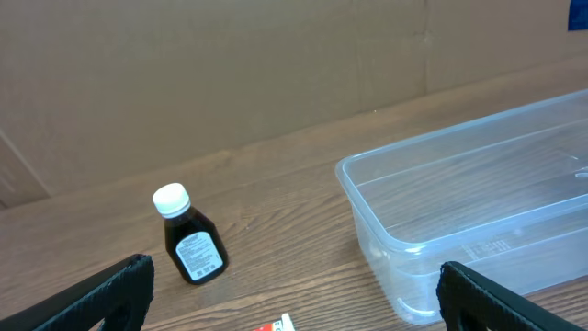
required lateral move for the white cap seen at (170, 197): Left
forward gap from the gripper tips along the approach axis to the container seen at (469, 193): 229 mm
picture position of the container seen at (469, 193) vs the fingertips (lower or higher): Higher
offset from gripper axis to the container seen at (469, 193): 204 mm to the right, 110 mm down
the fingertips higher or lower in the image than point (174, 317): Higher
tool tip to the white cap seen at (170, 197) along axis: 164 mm
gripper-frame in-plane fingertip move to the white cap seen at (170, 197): 116 mm to the left, 75 mm down
